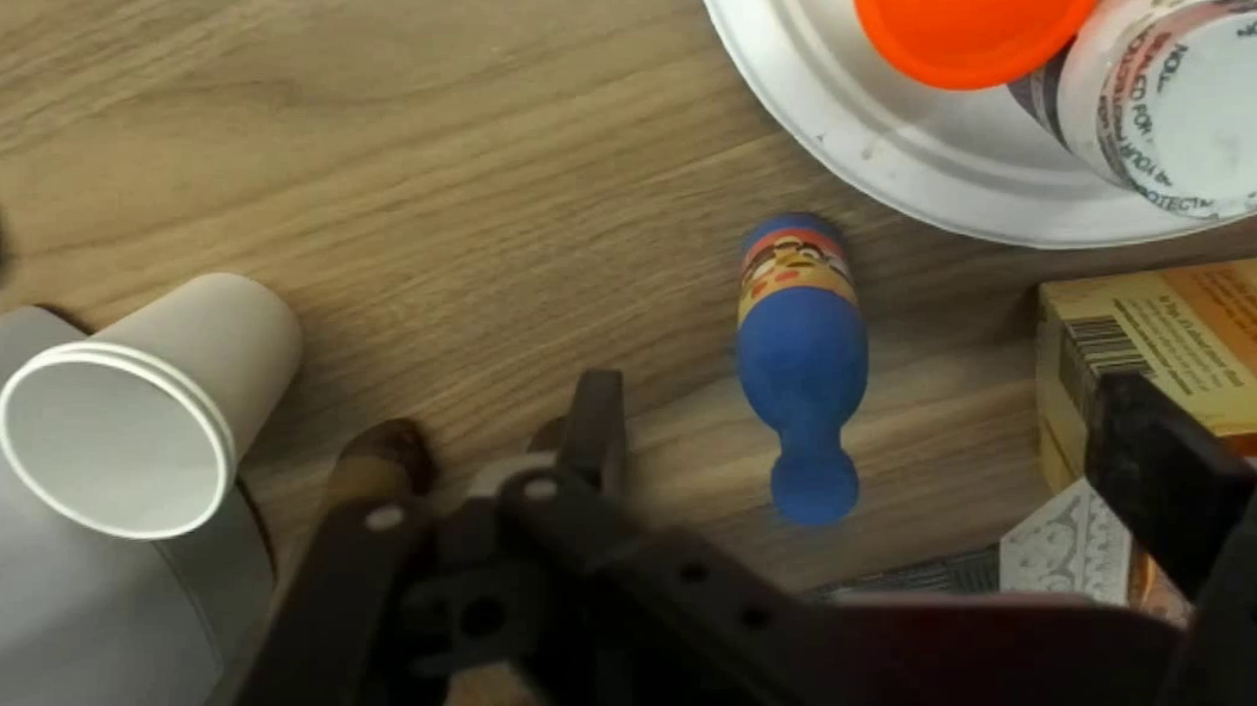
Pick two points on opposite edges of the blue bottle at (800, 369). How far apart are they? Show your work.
Real size: about 3.1 cm
Endpoints: (736, 369), (868, 369)
Size in the image = 868 - 736 = 132 px
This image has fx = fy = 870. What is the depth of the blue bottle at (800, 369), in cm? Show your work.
Distance from the camera = focal length * real size / size in the image = 870 * 3.1 / 132 = 20.4 cm
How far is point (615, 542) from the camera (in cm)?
9.8
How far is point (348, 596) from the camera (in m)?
0.093
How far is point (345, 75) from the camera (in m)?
0.253
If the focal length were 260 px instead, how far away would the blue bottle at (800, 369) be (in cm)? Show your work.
Distance from the camera = focal length * real size / size in the image = 260 * 3.1 / 132 = 6.1 cm
